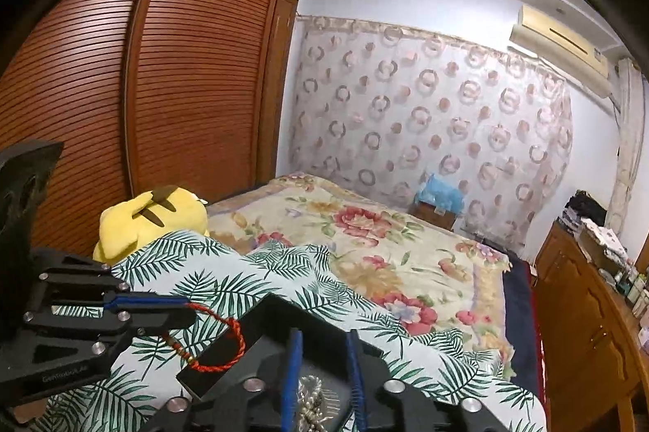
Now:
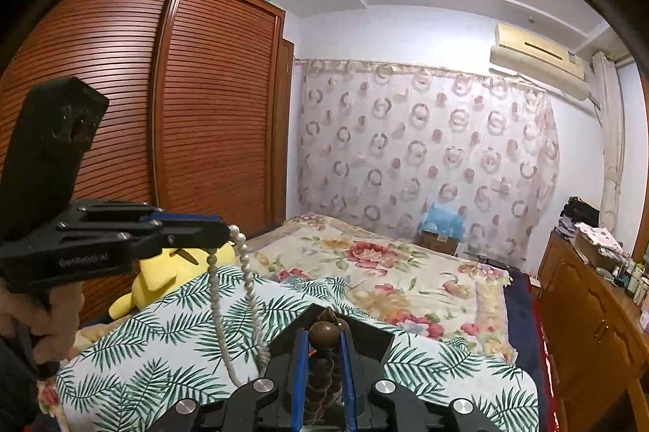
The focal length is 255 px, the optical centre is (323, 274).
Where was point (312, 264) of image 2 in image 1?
[294, 228]
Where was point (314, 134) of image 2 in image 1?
[311, 92]
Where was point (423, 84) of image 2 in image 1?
[434, 50]
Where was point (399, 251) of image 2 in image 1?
[393, 220]
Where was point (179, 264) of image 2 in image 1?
[142, 227]
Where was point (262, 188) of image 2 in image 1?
[248, 143]
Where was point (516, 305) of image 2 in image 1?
[514, 295]
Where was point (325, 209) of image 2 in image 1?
[316, 169]
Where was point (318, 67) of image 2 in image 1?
[322, 25]
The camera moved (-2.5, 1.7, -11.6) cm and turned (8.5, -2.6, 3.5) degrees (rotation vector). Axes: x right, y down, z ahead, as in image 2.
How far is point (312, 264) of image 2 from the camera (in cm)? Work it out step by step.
In image 1: (294, 228)
Lens distortion: small
With the camera's turn undone = (294, 228) rotated by (-8.5, 2.6, -3.5) degrees = (304, 268)
Parallax in x = 304 − 312 = -8 px, too small to triangulate
Depth by eye ≈ 116.2 cm
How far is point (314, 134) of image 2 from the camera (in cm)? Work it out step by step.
In image 1: (311, 92)
Lens distortion: too large to triangulate
Depth by eye ≈ 208.7 cm
